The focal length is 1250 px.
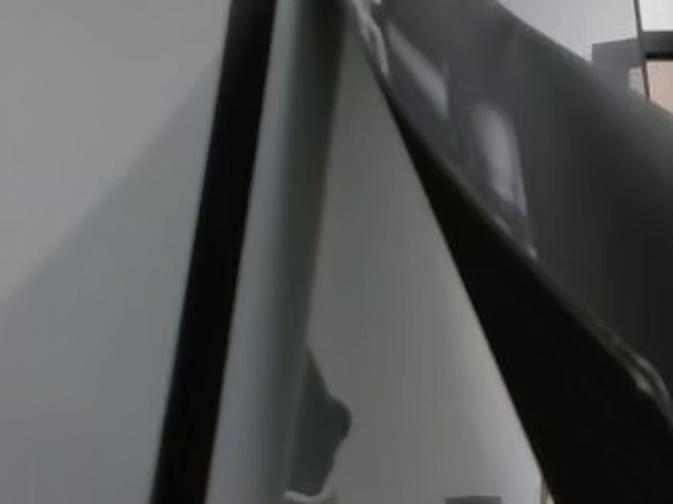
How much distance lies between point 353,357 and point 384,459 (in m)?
0.031

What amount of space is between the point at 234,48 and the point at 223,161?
0.018 m

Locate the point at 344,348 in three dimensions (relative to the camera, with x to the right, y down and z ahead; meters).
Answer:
(0.002, 0.018, 0.238)

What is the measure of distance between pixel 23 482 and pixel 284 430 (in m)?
0.073

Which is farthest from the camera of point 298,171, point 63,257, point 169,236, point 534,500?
point 534,500

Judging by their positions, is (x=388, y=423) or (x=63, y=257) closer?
(x=63, y=257)

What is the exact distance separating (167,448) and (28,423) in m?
0.032

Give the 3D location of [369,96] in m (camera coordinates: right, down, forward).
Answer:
(0.007, -0.032, 0.257)

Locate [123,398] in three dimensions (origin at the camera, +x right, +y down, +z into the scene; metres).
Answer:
(-0.026, 0.018, 0.158)

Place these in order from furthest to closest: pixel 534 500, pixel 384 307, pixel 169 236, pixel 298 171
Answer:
pixel 534 500, pixel 384 307, pixel 298 171, pixel 169 236

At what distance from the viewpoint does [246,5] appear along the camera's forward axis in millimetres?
197

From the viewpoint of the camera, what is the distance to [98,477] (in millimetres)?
152

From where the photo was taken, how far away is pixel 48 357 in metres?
0.143

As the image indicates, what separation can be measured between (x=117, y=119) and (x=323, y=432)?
0.285ft

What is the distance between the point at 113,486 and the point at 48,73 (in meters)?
0.050

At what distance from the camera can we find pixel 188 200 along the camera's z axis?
176 mm

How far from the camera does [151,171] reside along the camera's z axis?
16.6cm

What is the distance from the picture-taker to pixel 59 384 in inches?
5.69

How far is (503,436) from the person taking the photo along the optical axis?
38.8cm

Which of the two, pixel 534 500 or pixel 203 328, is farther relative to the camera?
pixel 534 500

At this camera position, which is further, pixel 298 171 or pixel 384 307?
pixel 384 307

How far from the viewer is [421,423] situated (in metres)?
0.294

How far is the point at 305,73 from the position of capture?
0.221 metres
